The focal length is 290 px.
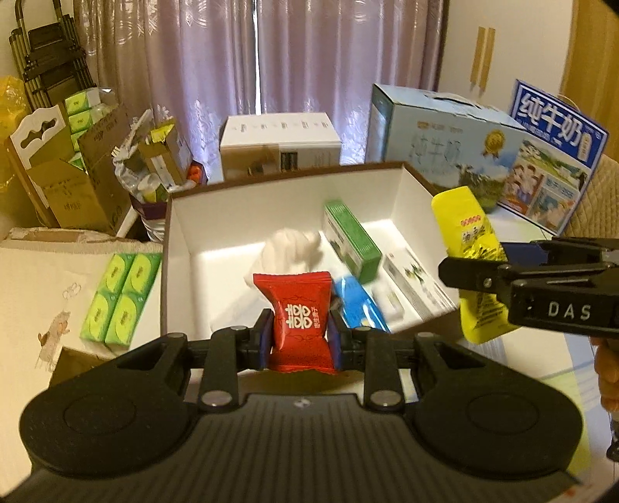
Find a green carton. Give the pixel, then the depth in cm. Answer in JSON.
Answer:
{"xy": [350, 240], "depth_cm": 36.9}

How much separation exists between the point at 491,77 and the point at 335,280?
84.2 centimetres

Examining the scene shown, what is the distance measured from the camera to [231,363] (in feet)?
0.257

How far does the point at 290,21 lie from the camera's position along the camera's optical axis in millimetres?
996

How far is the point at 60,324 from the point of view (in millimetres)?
584

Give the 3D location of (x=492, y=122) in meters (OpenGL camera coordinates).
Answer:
(0.311, 0.203, -0.366)

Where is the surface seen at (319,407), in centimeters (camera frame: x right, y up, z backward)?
(0.4, -3.7, -5.8)

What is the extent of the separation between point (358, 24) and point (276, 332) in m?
1.349

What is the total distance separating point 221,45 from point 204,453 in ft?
4.819

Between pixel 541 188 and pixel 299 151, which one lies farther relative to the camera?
pixel 541 188

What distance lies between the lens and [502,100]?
61.6cm

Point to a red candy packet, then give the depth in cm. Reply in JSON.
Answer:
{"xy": [300, 310], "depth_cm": 14.3}

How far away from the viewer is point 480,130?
37.9cm

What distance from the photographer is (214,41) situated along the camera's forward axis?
1.059m

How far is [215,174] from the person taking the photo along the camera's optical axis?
150.2 centimetres

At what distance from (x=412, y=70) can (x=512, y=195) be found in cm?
86.8

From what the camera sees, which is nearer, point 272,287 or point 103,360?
point 272,287

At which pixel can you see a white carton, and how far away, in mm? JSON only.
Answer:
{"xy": [414, 279], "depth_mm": 361}

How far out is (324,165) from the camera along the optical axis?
428 mm

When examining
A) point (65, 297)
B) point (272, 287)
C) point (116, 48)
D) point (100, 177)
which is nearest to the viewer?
point (272, 287)
